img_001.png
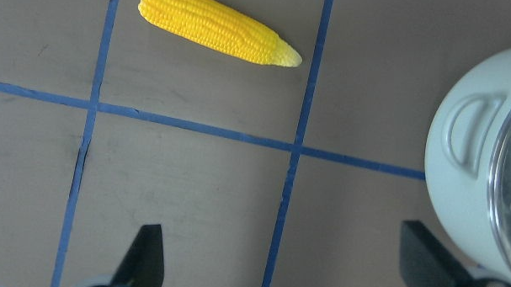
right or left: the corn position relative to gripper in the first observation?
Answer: left
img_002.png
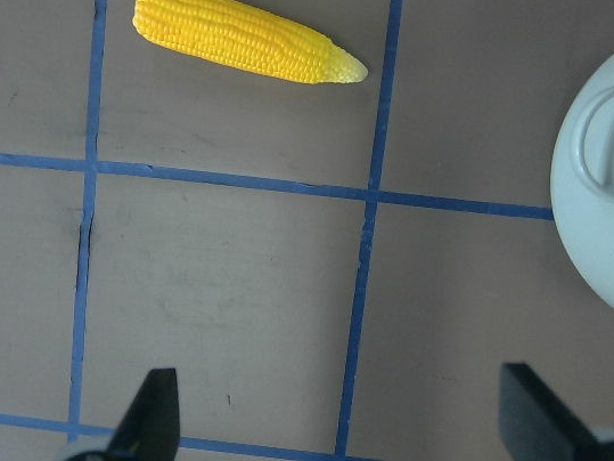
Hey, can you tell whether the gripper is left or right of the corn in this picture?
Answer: right
